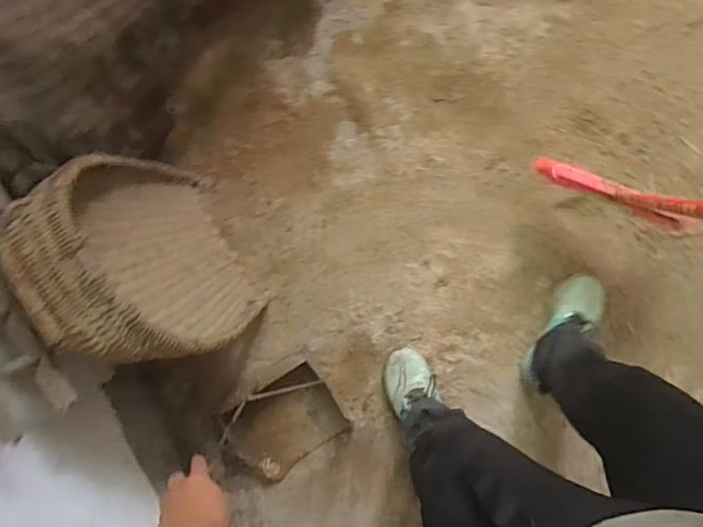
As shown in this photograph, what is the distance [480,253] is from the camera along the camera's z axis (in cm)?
133.0

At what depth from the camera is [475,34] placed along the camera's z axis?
1.325m

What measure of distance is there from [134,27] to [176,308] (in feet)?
2.487

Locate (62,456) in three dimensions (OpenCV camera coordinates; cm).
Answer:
(-51.2, 33.2, 100.5)

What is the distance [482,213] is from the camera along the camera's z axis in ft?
4.355

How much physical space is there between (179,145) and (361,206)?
0.499m

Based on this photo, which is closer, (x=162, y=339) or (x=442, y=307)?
(x=162, y=339)

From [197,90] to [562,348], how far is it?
44.03 inches

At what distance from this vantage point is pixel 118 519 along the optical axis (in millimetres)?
1017

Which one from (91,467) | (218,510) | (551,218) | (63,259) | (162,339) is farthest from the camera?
(551,218)

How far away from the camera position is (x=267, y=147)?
4.469ft

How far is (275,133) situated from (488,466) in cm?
99.2

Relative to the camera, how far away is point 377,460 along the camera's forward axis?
1.380 meters

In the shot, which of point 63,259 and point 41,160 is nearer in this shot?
point 63,259

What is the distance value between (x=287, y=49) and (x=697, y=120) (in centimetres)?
111.2

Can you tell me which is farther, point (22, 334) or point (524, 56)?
point (524, 56)

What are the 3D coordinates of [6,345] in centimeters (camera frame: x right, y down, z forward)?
(-54.3, 12.1, 87.1)

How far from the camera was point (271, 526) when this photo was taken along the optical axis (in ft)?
4.565

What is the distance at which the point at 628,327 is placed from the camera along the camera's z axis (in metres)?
1.336

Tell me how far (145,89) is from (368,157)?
612 millimetres

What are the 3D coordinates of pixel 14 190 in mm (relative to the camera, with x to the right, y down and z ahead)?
(-666, -152, 1048)

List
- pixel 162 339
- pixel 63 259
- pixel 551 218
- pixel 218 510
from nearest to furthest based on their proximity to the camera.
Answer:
1. pixel 218 510
2. pixel 63 259
3. pixel 162 339
4. pixel 551 218

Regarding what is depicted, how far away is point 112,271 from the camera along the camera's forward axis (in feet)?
3.422
